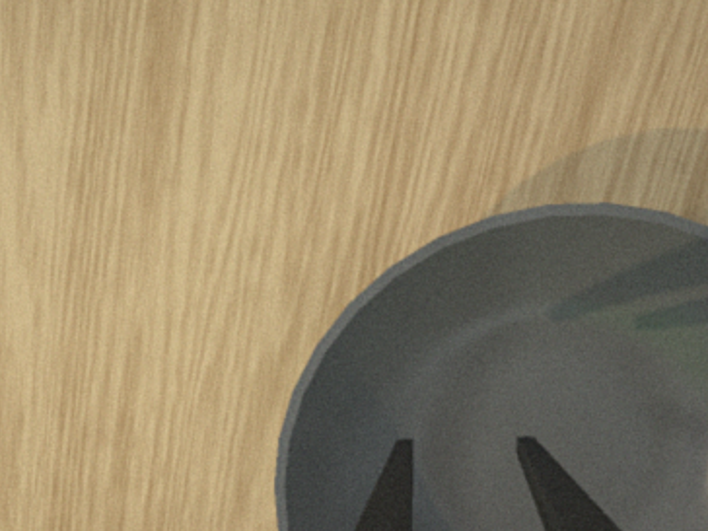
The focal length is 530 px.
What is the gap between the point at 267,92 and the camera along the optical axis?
0.178 metres

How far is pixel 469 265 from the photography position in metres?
0.146

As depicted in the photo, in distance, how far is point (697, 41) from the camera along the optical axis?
6.11 inches

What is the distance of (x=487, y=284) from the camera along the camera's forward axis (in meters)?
0.154

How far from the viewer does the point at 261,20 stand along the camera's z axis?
0.580ft

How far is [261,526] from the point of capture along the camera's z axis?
7.58 inches

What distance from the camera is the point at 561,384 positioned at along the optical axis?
6.53 inches

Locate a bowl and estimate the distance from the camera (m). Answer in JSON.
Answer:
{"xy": [629, 405], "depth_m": 0.163}

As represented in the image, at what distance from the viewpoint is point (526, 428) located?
0.169 m
